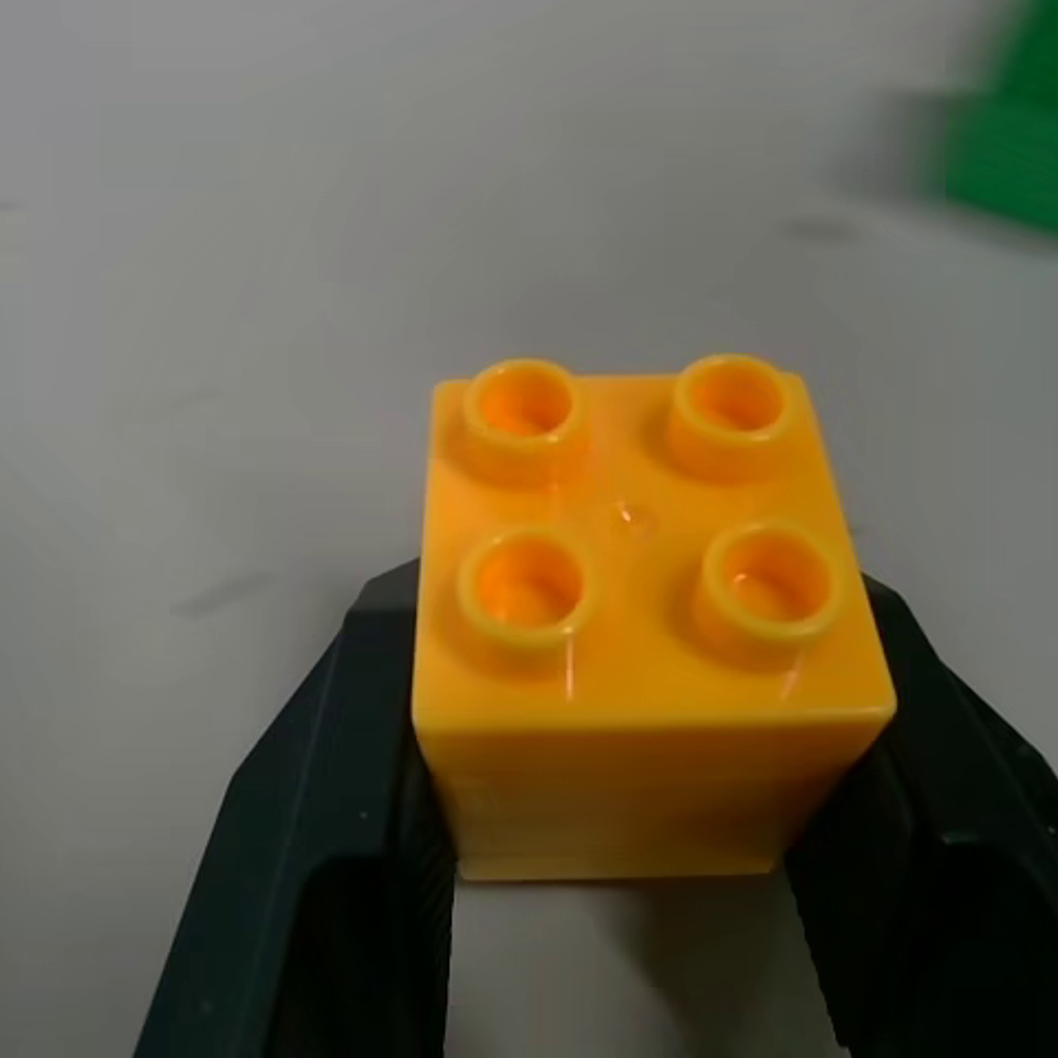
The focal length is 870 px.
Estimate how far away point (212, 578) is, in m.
0.10
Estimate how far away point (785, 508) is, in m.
0.07
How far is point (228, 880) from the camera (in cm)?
5.6
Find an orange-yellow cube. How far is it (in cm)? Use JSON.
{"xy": [651, 677], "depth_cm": 6.2}
